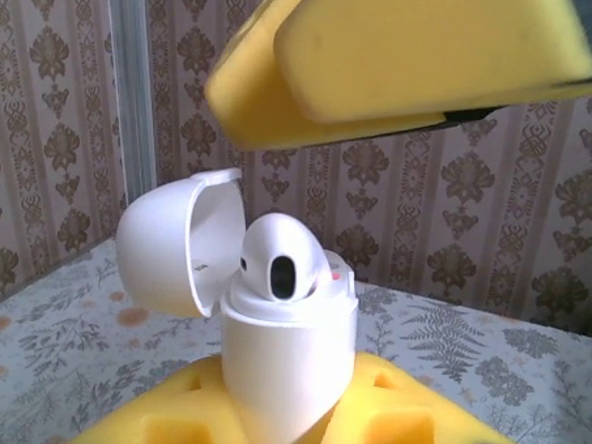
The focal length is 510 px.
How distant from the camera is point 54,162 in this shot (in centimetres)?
73.2

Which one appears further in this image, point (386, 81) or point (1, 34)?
point (1, 34)

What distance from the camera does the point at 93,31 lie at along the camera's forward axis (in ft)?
2.459

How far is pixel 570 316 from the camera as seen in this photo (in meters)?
0.706

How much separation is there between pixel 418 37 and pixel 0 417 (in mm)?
550

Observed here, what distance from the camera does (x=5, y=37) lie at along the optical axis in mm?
617

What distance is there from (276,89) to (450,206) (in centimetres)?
64.4

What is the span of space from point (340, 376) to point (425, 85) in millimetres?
42

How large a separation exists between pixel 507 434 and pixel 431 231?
0.307 metres

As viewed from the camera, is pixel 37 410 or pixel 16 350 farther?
pixel 16 350

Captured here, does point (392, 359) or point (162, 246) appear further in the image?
point (392, 359)

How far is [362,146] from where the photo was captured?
729 millimetres

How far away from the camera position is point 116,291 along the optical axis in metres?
0.683

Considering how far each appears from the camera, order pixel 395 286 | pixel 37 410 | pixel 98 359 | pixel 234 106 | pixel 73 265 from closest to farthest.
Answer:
pixel 234 106
pixel 37 410
pixel 98 359
pixel 73 265
pixel 395 286

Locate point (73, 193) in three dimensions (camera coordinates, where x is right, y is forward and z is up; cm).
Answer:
(-34.8, 78.1, 4.4)

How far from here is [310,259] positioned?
0.074 meters

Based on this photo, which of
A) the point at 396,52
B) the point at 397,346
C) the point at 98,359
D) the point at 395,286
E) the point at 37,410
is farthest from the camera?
the point at 395,286

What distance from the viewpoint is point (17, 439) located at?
0.457 m

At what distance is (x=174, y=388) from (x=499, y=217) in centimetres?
68.1

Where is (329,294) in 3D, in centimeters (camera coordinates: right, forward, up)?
(0.5, 7.4, -1.0)

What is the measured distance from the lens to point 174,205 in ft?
0.235

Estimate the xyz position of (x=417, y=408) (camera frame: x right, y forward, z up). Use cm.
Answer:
(1.7, 7.1, -2.5)

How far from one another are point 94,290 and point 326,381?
2.216ft
